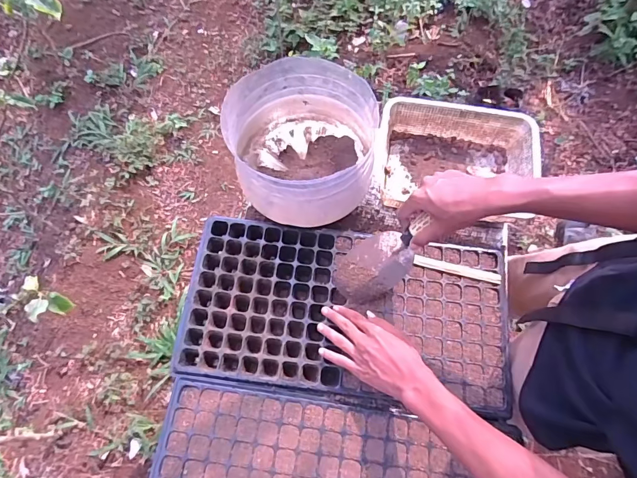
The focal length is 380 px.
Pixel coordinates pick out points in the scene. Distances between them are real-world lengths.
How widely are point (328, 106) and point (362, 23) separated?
1250 mm

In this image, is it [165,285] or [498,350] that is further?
[165,285]

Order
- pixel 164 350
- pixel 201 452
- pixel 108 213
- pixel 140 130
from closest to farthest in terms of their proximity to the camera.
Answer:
pixel 201 452 < pixel 164 350 < pixel 108 213 < pixel 140 130

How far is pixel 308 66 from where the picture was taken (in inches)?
25.58

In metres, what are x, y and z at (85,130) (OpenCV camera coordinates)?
(-0.986, -0.458, 1.629)

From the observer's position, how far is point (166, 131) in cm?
164.8

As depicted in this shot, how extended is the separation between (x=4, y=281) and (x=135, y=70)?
1.06 meters

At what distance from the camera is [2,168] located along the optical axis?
1.66m

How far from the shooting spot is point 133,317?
1.32 metres

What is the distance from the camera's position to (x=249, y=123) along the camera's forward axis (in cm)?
70.9

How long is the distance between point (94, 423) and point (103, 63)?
1.53 meters

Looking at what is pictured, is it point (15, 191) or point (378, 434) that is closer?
point (378, 434)

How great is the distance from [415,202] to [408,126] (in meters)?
0.34

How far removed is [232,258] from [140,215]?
99.6cm

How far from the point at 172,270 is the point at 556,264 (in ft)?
4.04

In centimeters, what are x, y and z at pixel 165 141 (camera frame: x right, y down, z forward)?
(-64.9, -41.5, 163.9)

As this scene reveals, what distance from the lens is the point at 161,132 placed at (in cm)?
163.6

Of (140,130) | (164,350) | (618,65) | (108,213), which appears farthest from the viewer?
(618,65)

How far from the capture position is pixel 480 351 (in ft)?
2.02

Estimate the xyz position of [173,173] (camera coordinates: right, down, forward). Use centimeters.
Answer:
(-60.6, -27.5, 161.0)

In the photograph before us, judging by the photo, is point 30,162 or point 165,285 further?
point 30,162

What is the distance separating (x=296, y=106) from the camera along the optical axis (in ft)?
2.45

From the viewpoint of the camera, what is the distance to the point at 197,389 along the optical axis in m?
0.58
